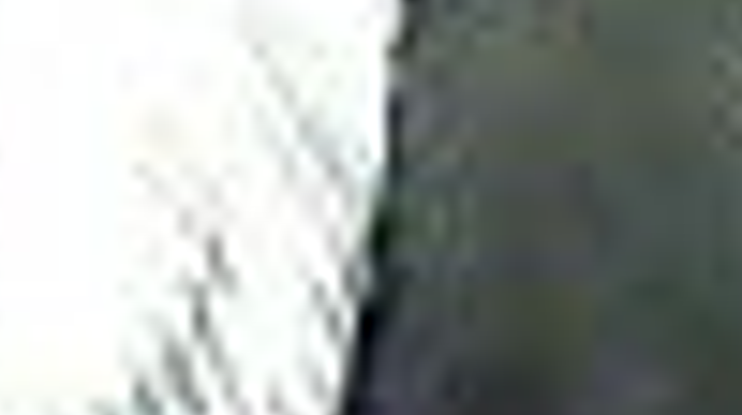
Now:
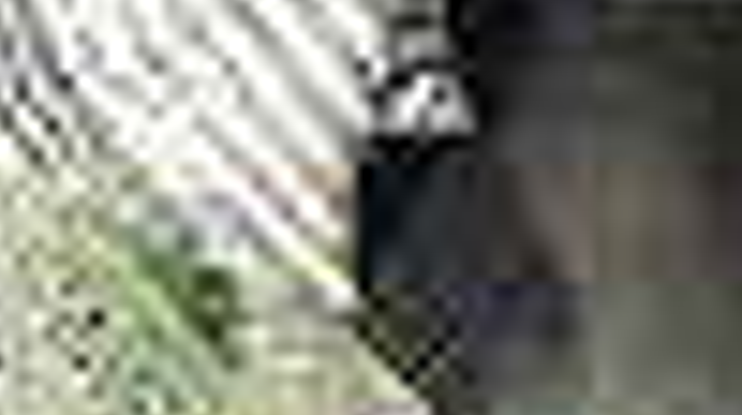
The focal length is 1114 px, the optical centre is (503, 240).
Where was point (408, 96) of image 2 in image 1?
out of view
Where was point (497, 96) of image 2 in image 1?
out of view
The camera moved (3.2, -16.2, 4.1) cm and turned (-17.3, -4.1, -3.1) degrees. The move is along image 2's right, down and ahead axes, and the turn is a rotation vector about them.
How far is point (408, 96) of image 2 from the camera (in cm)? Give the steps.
Match in image 1: out of view, so can't triangulate
Depth by eye ≈ 25.4 cm
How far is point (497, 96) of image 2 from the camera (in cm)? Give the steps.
Match in image 1: out of view, so can't triangulate
Depth by eye ≈ 27.9 cm
